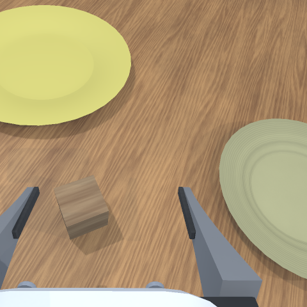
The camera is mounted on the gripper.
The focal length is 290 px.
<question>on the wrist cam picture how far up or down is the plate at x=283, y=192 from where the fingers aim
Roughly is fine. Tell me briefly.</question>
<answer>Target offset 6cm down.</answer>
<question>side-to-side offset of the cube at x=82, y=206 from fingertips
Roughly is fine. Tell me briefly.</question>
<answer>Estimate: 2cm to the left.</answer>
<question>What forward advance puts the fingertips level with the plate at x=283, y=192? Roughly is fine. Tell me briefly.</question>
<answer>9cm from the fingertips.</answer>
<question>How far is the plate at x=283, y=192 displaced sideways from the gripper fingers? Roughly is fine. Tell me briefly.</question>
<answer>14cm to the right to line up with the plate at x=283, y=192.</answer>
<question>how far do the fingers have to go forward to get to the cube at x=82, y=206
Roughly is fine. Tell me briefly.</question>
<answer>About 4cm.</answer>
